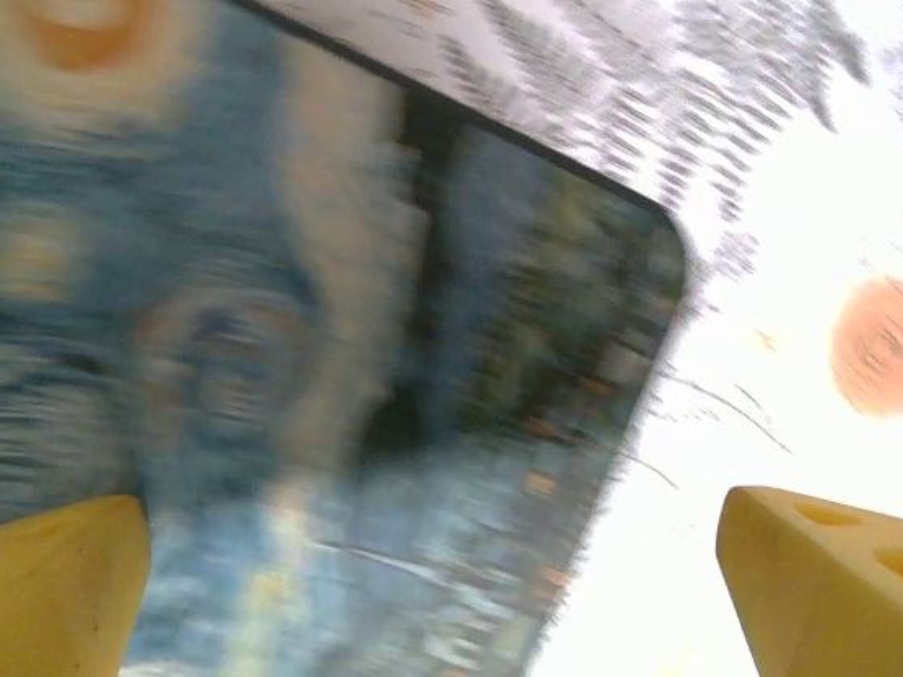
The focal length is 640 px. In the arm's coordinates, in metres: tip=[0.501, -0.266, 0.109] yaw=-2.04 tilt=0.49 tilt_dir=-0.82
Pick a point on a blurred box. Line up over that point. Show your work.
Blurred box: pixel (254, 319)
Spot straight below the gripper: (419, 494)
Gap right in the picture ≈ -0.027 m
Gap up in the picture ≈ 0.030 m
Picture right, in the arm's axes = (cos(yaw), sin(yaw)) = (cos(-2.04), sin(-2.04)) = (-0.452, -0.892)
Picture up, in the arm's axes = (-sin(yaw), cos(yaw)) = (0.892, -0.452)
Move = gap right * picture right + gap up * picture up = -0.027 * (-0.452, -0.892) + 0.030 * (0.892, -0.452) = (0.039, 0.011) m
New position = tip + move = (0.501, -0.266) + (0.039, 0.011) = (0.540, -0.255) m
Length of the move = sqrt(0.039^2 + 0.011^2) = 0.041 m
Lined up already (within 0.02 m)? 0.041 >= 0.02, so no
